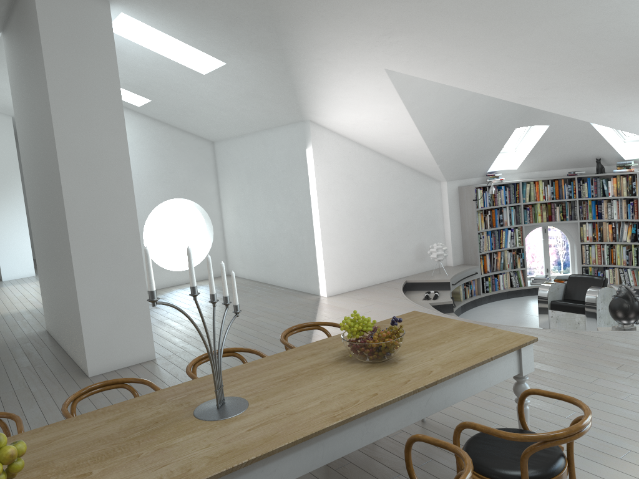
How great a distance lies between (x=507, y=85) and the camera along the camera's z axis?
17.8 ft

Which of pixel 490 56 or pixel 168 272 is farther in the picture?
pixel 168 272

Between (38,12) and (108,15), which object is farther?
(108,15)

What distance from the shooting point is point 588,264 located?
9.52 meters

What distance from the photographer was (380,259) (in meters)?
8.81

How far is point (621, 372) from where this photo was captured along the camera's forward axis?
455 cm

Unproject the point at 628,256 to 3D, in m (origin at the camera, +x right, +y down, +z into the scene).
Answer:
(5.09, 0.55, 9.12)

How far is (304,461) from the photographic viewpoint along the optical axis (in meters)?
2.36

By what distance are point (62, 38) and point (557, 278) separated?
335 inches

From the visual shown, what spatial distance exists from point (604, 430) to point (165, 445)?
2.89 meters

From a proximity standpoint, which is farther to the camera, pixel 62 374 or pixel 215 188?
pixel 215 188

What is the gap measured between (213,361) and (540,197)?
8361 mm

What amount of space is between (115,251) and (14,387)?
1681 millimetres

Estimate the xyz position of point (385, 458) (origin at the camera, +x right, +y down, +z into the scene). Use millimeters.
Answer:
(427, 1525, 3584)

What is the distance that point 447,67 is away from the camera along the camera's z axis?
536cm

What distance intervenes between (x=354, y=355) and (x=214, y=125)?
7206mm

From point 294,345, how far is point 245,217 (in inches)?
171

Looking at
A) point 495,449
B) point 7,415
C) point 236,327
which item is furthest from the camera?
point 236,327

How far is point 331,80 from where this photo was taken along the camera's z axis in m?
6.38

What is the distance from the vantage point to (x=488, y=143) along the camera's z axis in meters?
8.70

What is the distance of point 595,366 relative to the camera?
4717mm

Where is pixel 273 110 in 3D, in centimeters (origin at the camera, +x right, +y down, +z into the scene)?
(-66, -162, 792)

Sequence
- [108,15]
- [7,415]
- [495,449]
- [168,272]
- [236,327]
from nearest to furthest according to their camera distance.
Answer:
1. [495,449]
2. [7,415]
3. [108,15]
4. [236,327]
5. [168,272]
